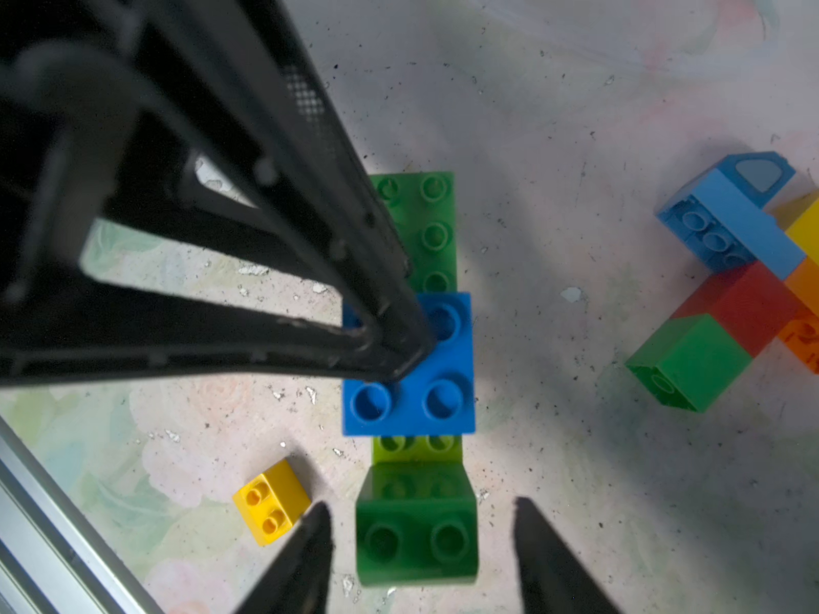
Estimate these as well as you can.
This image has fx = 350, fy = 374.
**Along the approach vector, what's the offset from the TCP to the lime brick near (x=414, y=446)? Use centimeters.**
1.5 centimeters in the pointing direction.

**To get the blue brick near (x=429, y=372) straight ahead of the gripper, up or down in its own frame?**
You'd move up.

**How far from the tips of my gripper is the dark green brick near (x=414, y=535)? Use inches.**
0.6 inches away.

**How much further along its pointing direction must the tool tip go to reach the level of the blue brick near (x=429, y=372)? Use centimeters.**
Approximately 0.5 centimeters.

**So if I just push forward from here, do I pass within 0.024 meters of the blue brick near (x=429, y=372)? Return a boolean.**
False

